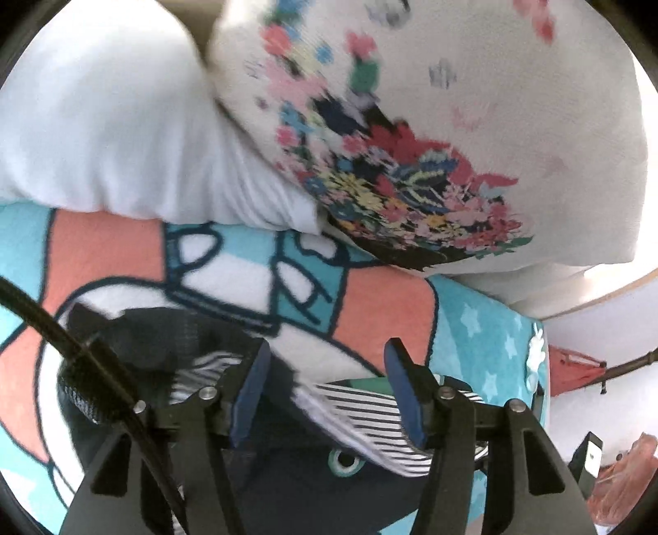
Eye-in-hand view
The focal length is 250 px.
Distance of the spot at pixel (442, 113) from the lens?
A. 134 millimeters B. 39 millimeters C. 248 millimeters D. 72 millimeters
D
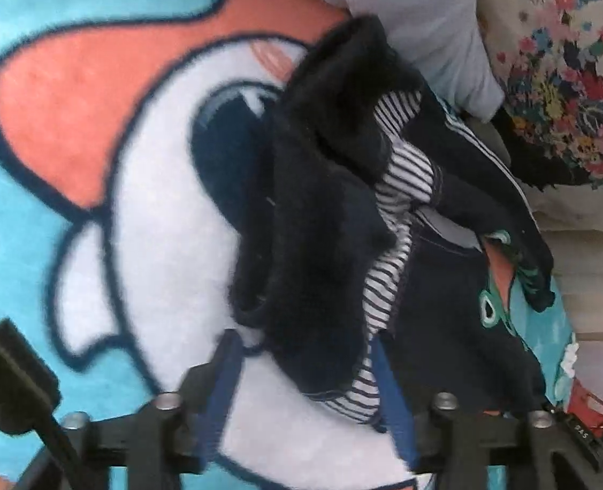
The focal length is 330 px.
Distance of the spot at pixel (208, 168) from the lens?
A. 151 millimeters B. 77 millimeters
A
